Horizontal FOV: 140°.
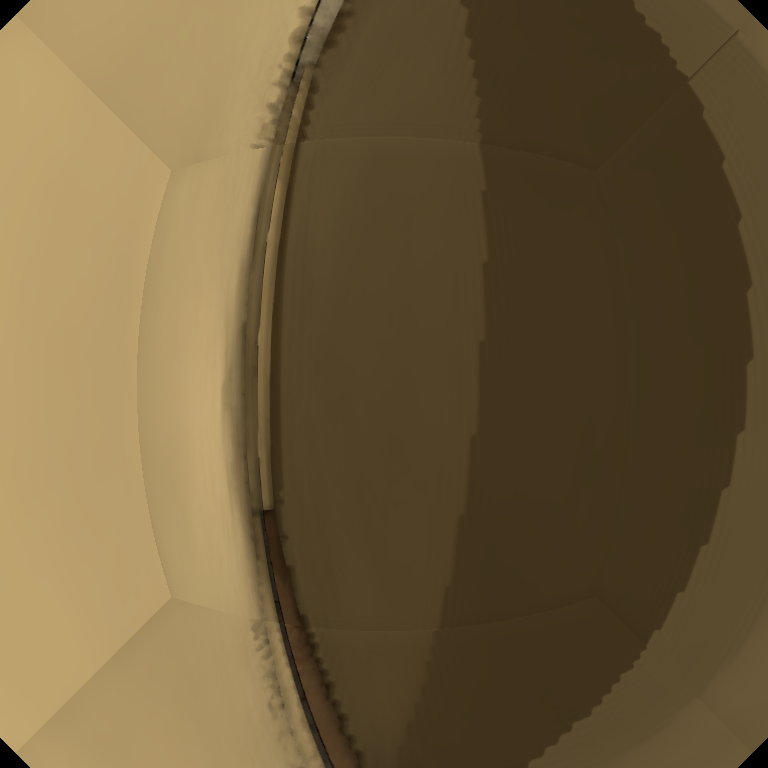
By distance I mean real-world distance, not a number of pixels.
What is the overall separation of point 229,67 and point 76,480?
0.674 feet

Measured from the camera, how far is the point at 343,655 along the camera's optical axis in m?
0.350

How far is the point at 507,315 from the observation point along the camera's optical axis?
11.3 cm

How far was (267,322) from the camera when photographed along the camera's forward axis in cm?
143.3

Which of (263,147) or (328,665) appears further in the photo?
(263,147)

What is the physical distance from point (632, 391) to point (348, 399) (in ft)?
0.812

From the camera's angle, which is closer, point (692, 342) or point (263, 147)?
point (692, 342)

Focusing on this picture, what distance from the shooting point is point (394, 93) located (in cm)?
20.1

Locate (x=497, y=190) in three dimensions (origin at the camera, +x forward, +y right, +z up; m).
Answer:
(0.111, 0.049, 0.083)

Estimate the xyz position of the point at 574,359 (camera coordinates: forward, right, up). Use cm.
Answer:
(8.6, 5.9, 0.8)

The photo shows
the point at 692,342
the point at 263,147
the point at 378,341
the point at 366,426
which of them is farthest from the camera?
the point at 263,147

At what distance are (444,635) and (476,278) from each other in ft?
0.627

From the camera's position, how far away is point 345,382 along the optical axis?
30.2 centimetres

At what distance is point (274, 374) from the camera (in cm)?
117.4

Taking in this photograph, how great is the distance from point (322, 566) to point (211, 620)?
32.9cm

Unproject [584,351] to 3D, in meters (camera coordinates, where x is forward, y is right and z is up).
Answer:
(0.082, 0.061, 0.010)

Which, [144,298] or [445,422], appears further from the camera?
[445,422]

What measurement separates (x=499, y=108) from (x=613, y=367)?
127 mm

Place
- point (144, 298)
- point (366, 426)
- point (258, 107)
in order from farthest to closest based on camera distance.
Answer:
point (258, 107) → point (366, 426) → point (144, 298)

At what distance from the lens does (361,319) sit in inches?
10.31

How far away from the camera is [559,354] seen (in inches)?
3.58

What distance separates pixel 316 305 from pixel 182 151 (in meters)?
0.356

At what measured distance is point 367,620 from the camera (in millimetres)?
252
